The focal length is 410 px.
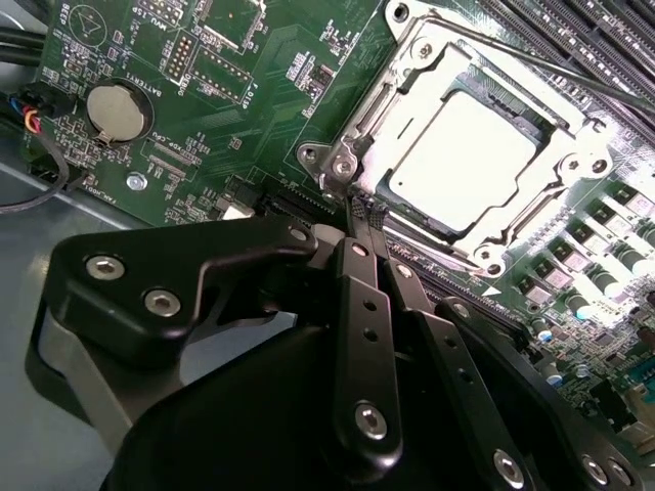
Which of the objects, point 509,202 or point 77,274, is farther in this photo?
point 509,202

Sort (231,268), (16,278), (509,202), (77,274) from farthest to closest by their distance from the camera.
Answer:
1. (509,202)
2. (16,278)
3. (231,268)
4. (77,274)

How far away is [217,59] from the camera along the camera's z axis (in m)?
0.137

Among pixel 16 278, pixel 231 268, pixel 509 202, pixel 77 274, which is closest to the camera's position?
pixel 77 274

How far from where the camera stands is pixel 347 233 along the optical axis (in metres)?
0.137

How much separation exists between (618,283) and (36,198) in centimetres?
22.6

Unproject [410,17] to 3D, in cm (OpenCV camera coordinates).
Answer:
(2.7, -7.1, 12.7)

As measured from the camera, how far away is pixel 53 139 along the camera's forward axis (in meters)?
0.153

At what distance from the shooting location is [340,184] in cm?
15.4

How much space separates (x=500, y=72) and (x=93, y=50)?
0.138 m

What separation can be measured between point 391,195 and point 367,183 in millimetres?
11

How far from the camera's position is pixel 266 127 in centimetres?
14.8

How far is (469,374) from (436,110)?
0.292ft

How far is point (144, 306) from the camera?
7.0cm

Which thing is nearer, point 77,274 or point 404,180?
point 77,274

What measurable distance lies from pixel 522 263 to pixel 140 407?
160 millimetres

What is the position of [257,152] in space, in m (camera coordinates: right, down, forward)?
(-0.026, -0.034, 0.153)

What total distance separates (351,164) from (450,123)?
3.7cm

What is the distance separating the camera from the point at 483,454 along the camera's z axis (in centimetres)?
6.5

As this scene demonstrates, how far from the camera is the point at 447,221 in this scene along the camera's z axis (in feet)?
0.515

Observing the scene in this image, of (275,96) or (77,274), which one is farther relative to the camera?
(275,96)

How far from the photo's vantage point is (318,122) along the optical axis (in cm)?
14.7

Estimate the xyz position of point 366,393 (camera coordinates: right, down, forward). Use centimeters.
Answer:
(0.7, 2.6, 6.9)
